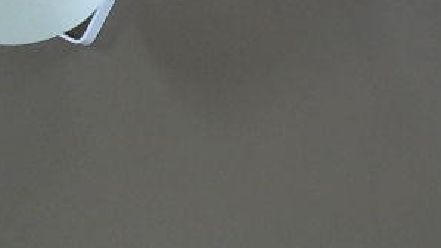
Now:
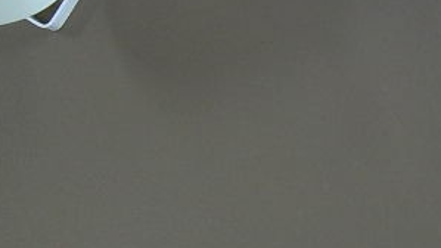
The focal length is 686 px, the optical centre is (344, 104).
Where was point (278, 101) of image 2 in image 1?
[314, 97]
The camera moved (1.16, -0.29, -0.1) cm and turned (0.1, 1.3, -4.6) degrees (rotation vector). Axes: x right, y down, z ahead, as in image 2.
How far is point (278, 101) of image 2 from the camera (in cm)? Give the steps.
Match in image 1: (314, 97)
Lens distortion: small
Without the rotation = (314, 97) rotated by (-0.1, -1.3, 4.6) degrees = (299, 95)
Parallax in x = 299 − 278 = 21 px
Pixels from centre = 299 − 344 = -45 px
Depth = (focal length × move right − pixels from centre × move ahead) ÷ parallax = (686 × 1.16 − (-45) × (-0.1)) ÷ 21 = (795.76 − 4.5) ÷ 21 = 791.26 ÷ 21 = 37.7 cm
